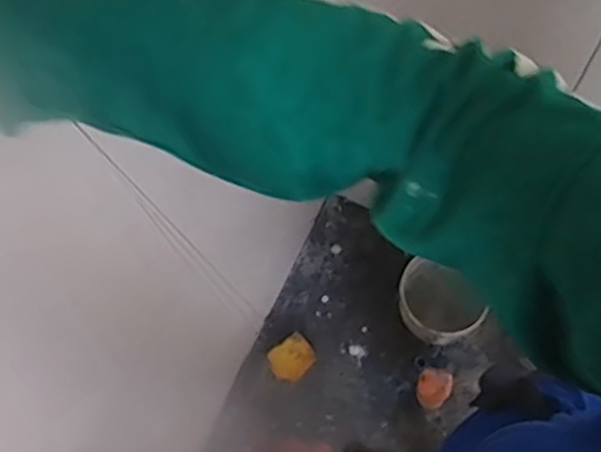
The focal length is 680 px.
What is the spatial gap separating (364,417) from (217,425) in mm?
313

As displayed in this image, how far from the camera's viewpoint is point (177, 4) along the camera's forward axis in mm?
299

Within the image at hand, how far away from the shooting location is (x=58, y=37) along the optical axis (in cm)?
28.6

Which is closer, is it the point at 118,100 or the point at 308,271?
the point at 118,100

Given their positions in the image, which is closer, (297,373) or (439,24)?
(439,24)

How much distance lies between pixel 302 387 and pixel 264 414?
0.10m

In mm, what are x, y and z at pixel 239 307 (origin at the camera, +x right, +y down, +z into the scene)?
(-127, 170, 1454)

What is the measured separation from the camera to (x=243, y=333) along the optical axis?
4.835ft

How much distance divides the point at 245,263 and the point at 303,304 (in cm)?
16.5

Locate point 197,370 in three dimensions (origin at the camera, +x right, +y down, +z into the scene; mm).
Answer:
(-209, 296, 1435)

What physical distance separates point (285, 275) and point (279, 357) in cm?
17.5

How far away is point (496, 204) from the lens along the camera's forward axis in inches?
11.92

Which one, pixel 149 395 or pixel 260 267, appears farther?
pixel 260 267

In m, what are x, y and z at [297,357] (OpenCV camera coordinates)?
(-0.005, 0.282, 1.485)

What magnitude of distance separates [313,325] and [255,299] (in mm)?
145

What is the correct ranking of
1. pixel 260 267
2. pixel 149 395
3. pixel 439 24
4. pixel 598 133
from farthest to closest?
1. pixel 260 267
2. pixel 149 395
3. pixel 439 24
4. pixel 598 133

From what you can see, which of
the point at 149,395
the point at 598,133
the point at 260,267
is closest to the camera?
the point at 598,133

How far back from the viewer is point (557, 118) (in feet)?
0.95

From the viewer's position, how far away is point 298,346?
1.49 metres

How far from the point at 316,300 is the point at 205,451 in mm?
386

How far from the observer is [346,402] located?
4.907 feet

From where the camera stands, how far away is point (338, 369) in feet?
4.97

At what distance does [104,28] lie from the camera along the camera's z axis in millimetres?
291
